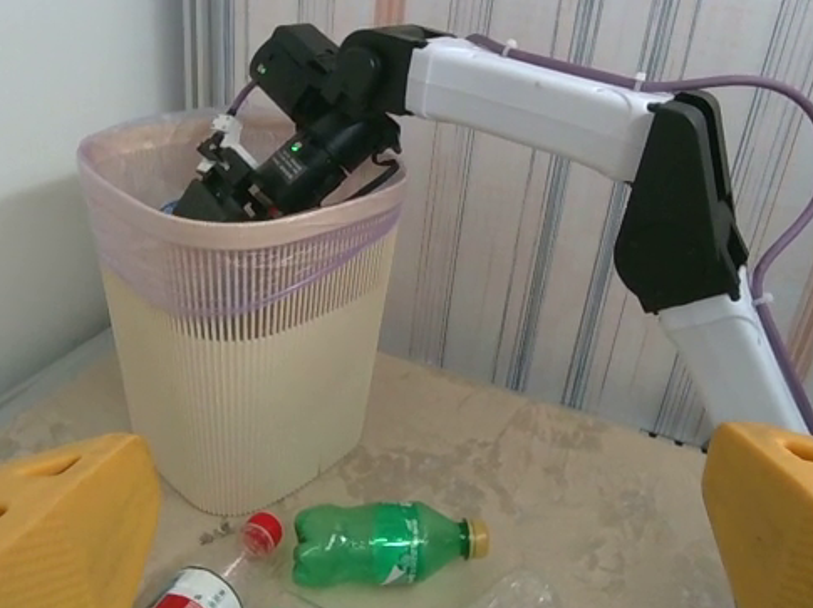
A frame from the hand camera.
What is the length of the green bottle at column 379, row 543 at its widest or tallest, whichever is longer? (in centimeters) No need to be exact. 16 cm
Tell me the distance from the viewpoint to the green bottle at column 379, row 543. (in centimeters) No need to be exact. 51 cm
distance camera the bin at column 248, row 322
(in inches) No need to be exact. 19 in
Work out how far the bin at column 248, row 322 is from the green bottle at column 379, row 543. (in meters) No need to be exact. 0.20 m
